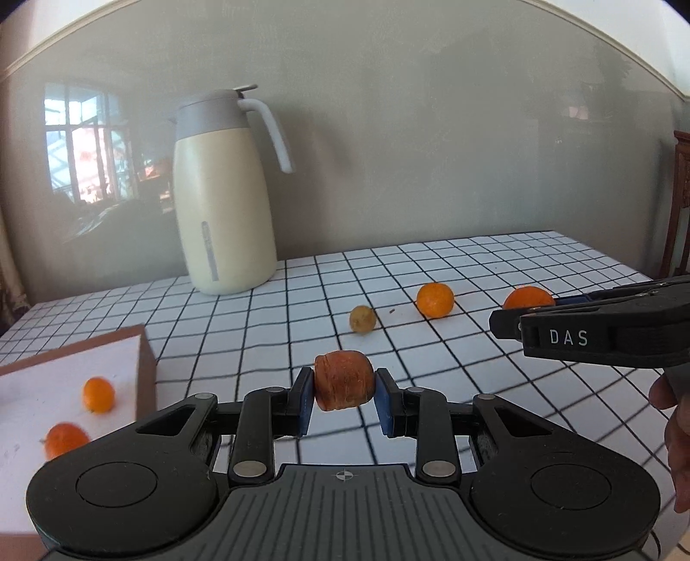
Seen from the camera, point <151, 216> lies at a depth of 477mm.
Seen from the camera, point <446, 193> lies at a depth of 553mm.
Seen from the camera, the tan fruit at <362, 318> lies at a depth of 303mm.
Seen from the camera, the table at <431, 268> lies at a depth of 447mm.
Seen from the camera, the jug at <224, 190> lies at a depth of 362mm.
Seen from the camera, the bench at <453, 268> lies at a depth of 445mm.
